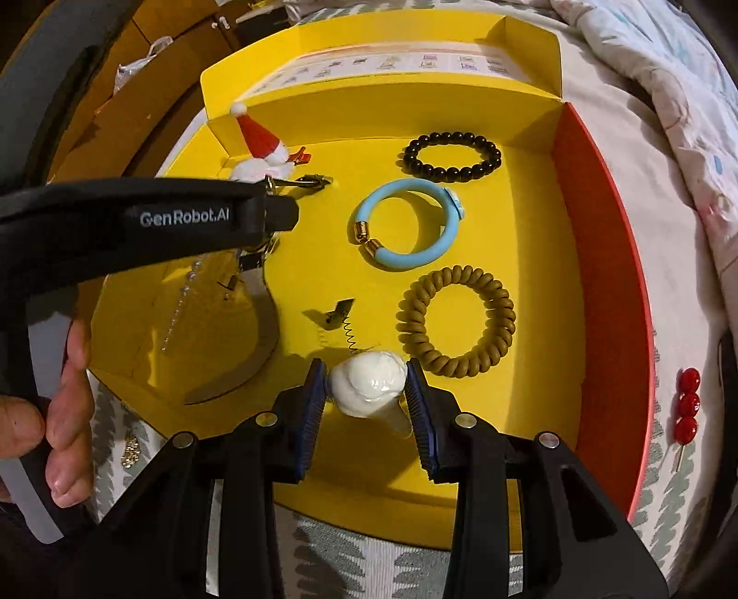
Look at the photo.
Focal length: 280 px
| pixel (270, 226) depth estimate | 5.0 in |
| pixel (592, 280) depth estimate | 4.7 in |
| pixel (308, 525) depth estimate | 5.0 in |
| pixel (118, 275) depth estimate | 6.6 in |
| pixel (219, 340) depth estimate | 6.6 in |
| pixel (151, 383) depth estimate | 6.7 in |
